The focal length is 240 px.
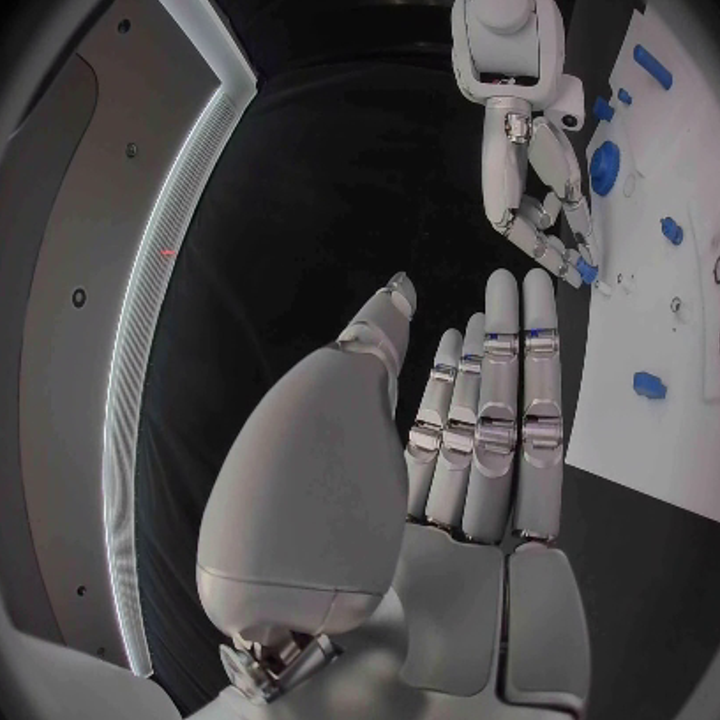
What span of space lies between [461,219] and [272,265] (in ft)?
1.98

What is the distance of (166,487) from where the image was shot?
2.741 feet

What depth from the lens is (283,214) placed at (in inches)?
31.16

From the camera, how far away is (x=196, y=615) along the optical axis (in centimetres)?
69.2

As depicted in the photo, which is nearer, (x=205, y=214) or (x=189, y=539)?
(x=189, y=539)

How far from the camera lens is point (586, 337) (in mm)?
204

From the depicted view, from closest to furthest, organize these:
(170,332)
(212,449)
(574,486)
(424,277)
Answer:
1. (574,486)
2. (424,277)
3. (212,449)
4. (170,332)

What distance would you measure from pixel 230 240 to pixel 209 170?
505mm

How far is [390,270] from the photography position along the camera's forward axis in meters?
0.66

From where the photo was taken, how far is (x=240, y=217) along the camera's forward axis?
0.86 metres

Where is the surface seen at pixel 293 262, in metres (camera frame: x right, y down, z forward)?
(-0.215, -0.255, 0.750)

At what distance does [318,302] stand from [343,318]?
91 mm

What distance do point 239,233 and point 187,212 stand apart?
0.47 m

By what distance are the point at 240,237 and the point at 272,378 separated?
1.611 ft

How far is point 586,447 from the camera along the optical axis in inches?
6.70

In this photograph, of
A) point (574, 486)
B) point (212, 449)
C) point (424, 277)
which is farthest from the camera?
point (212, 449)

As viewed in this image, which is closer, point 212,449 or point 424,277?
point 424,277

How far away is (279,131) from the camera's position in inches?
34.37

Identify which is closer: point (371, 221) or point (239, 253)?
point (371, 221)

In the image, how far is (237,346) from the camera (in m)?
0.78

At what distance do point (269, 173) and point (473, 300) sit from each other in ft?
2.85

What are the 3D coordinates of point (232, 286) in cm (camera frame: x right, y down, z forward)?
(-47.9, -22.4, 82.7)

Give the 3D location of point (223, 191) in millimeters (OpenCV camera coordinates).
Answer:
(-645, -640, 941)
